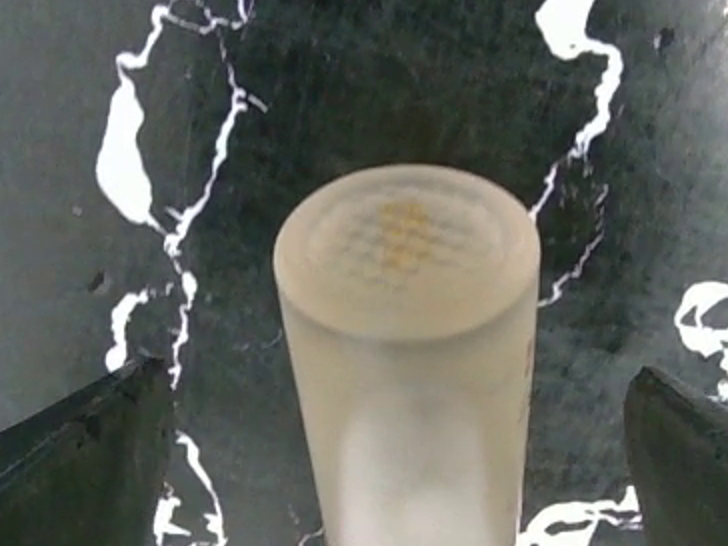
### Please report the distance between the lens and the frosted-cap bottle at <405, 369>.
4.3 in

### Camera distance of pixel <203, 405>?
6.9 in

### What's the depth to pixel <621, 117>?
4.8 in

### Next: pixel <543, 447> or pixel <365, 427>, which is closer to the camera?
Pixel <365, 427>

